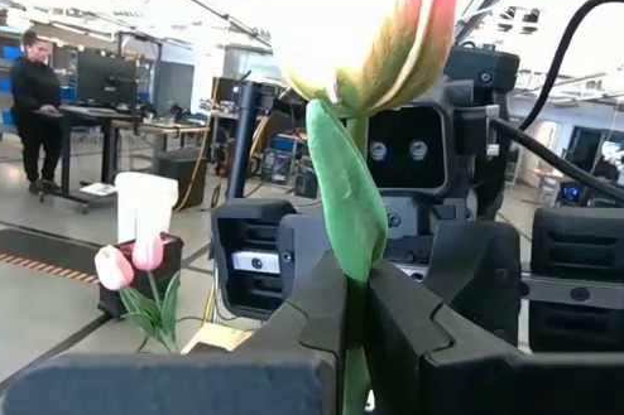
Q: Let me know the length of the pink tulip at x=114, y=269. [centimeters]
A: 4.8 centimeters
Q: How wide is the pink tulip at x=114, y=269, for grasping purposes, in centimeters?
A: 3.4 centimeters
